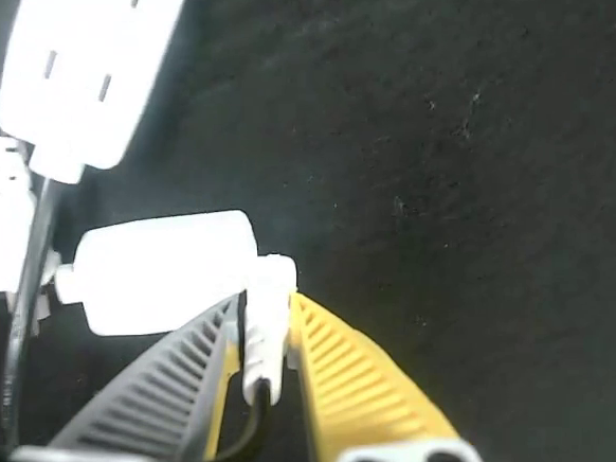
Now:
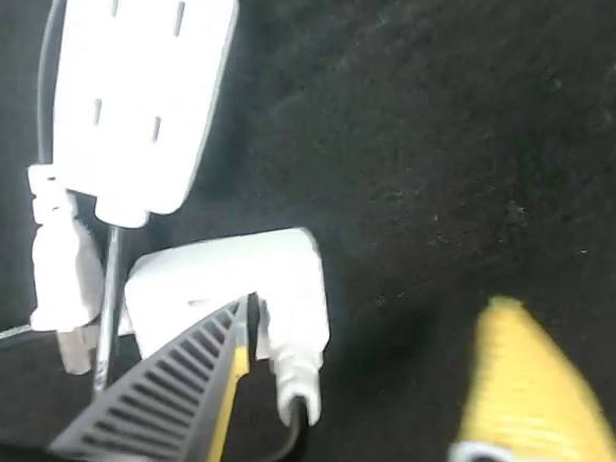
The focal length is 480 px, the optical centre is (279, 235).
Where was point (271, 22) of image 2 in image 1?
[211, 17]
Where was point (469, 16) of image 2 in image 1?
[370, 39]
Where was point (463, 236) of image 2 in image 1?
[356, 223]
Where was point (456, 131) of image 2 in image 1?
[356, 132]
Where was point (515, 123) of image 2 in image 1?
[401, 131]
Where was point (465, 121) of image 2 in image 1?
[363, 124]
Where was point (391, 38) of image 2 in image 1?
[308, 47]
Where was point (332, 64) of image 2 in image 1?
[260, 61]
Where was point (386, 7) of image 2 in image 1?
[307, 21]
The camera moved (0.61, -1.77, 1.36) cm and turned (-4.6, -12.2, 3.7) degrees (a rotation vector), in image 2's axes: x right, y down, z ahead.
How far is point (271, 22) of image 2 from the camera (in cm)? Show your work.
Same point in image 1: (211, 17)
Lens distortion: small
With the camera's turn undone = (211, 17) rotated by (4.6, 12.2, -3.7) degrees = (297, -27)
Shift in y = -27 - 22 = -49 px
Pixels from centre = -27 - 235 = -262 px
Depth = (focal length * move down - pixels from centre * move ahead) / shift = (480 * (-1.77) - (-262) * 1.36) / (-49) = (-849.6 - (-356.32)) / (-49) = -493.28 / (-49) = 10.1 cm
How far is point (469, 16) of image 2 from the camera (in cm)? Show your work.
Same point in image 1: (370, 39)
Lens distortion: small
With the camera's turn undone = (370, 39) rotated by (4.6, 12.2, -3.7) degrees = (472, -32)
Shift in y = -32 - 16 = -48 px
Pixels from centre = -32 - 235 = -267 px
Depth = (focal length * move down - pixels from centre * move ahead) / shift = (480 * (-1.77) - (-267) * 1.36) / (-48) = (-849.6 - (-363.12)) / (-48) = -486.48 / (-48) = 10.1 cm
